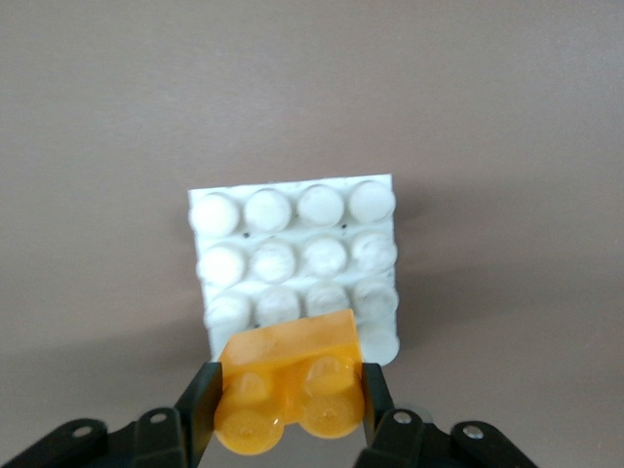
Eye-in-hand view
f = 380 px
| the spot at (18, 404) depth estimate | 260 mm |
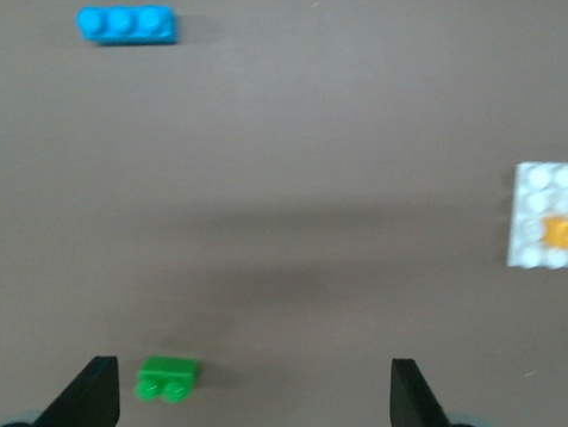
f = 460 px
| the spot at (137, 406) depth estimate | 618 mm |
